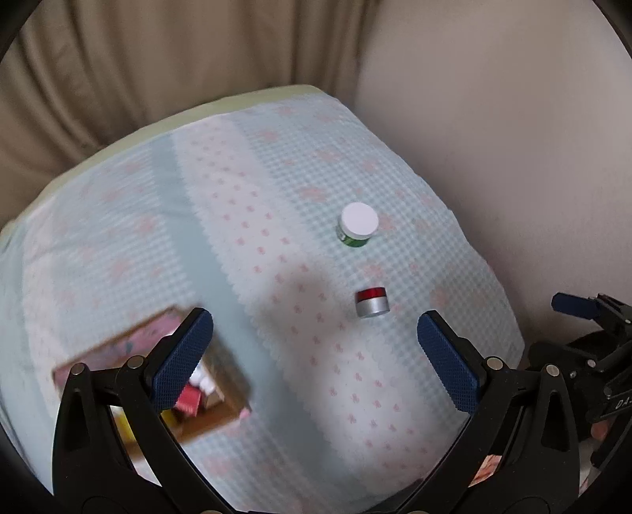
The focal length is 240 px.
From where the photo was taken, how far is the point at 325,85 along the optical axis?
0.82 meters

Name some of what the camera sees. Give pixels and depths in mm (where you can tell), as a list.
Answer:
- white lid [357, 224]: 412 mm
- plain wall [514, 137]
- red lid [373, 294]
- table [276, 177]
- open cardboard box [221, 411]

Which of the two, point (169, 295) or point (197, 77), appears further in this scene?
point (197, 77)

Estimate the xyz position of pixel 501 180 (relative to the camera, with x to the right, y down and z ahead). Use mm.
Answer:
(486, -177, 485)

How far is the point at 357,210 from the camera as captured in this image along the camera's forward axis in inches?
16.69

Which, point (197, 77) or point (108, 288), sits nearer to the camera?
point (108, 288)

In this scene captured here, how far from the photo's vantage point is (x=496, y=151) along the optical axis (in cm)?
45.9

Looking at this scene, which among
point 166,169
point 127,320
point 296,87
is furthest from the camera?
point 296,87

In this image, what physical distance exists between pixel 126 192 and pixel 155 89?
11.72 inches

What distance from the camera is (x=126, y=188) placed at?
1.460 feet

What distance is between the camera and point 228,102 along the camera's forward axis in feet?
2.02

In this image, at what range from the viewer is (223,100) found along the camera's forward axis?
2.022ft

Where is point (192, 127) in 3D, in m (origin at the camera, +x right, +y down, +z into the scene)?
(-0.335, -0.330, 0.548)

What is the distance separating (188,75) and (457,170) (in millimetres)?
833

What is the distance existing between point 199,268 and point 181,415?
0.847 feet

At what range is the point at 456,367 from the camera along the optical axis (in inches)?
2.75

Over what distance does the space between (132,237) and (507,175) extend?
885 mm

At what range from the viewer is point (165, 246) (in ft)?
1.33
